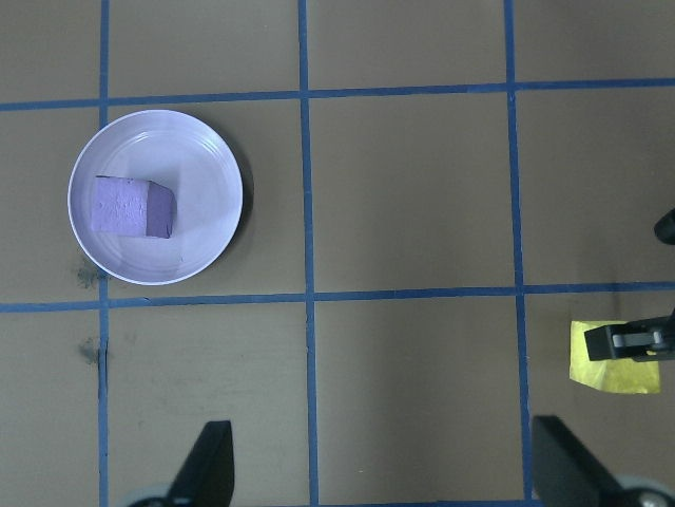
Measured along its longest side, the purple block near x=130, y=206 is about 8.2 centimetres.
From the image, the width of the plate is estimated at 19.7 centimetres.
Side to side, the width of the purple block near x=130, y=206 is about 5.8 centimetres.
